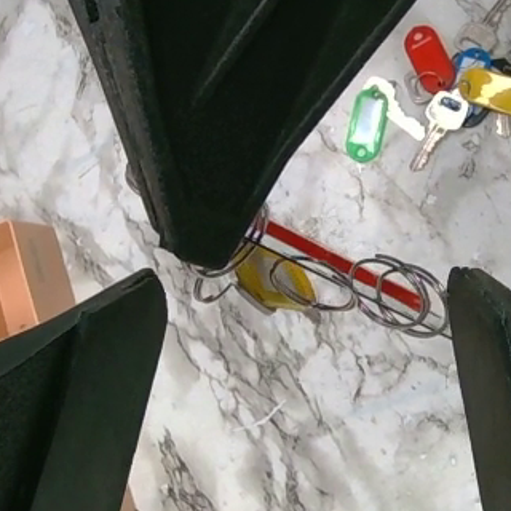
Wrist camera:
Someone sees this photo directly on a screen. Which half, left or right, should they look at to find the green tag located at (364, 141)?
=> right
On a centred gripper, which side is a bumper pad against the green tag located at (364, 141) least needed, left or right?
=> left
